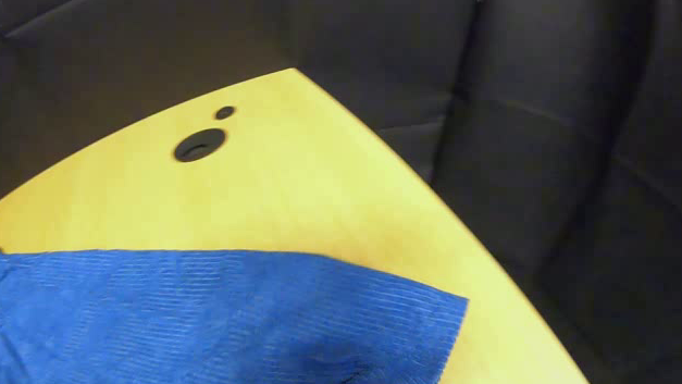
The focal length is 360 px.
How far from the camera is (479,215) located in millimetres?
677

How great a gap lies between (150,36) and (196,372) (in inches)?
14.96

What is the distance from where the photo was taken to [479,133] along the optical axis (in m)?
0.58

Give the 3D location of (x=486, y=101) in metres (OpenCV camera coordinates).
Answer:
(0.239, -0.185, 0.534)

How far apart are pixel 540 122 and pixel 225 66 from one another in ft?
1.52

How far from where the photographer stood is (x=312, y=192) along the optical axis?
23.9 cm

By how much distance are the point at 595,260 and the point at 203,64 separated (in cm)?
68.7

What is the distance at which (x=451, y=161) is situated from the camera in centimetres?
65.8

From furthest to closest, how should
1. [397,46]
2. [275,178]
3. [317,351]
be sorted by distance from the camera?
[397,46], [275,178], [317,351]

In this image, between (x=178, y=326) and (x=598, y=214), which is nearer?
(x=178, y=326)

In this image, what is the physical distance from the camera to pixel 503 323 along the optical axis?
154 millimetres

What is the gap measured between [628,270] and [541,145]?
0.922 feet

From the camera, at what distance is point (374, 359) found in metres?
0.14

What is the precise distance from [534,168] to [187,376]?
0.60 meters

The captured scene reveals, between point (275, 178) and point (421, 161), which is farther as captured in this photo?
point (421, 161)

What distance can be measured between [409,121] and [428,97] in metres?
0.06

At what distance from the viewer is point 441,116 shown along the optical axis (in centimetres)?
61.3

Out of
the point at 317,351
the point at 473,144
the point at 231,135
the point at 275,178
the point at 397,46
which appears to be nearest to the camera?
the point at 317,351

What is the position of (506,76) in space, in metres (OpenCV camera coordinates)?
(0.254, -0.223, 0.482)

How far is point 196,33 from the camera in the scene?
0.34m

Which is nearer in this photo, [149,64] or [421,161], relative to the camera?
[149,64]

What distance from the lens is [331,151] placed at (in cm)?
27.2

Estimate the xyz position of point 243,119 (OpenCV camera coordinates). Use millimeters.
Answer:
(-95, -86, 332)
